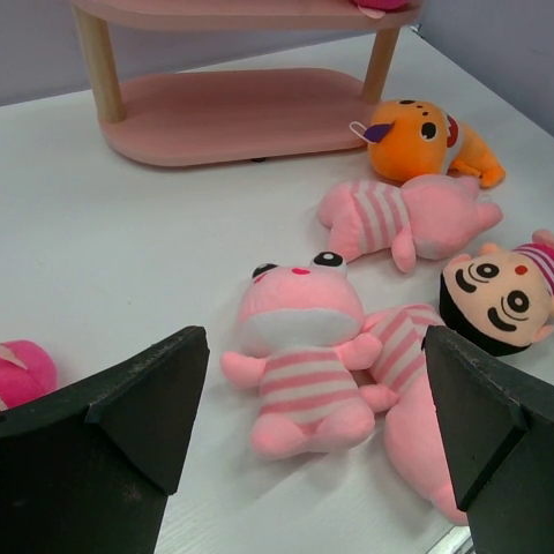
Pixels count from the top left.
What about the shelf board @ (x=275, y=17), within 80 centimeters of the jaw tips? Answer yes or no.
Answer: Yes
